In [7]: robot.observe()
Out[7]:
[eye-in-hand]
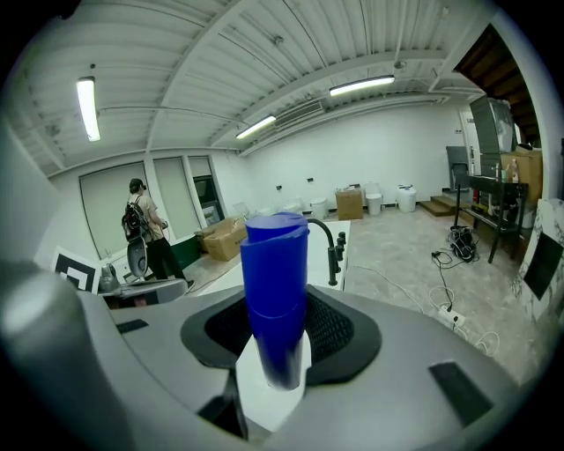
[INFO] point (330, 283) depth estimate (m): 0.54
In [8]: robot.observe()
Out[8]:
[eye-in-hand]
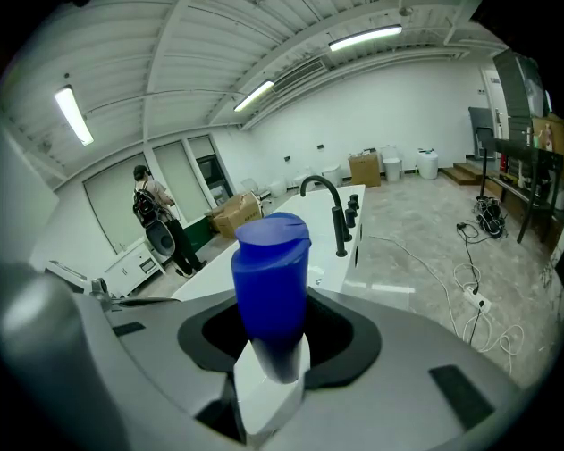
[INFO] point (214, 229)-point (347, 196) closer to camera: point (347, 196)
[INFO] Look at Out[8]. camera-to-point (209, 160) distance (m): 3.38
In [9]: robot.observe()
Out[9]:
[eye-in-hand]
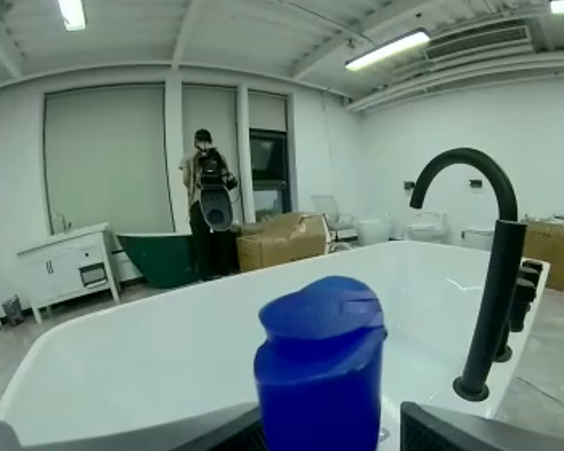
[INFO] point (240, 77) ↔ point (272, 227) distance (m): 2.43
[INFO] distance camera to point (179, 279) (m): 2.66
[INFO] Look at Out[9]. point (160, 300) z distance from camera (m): 0.62
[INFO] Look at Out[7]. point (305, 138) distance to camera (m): 3.36
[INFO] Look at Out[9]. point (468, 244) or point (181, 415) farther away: point (468, 244)
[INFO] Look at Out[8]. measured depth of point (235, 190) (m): 3.85
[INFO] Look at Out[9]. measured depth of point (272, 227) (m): 2.71
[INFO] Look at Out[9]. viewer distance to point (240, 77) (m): 3.59
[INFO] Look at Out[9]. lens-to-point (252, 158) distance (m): 3.93
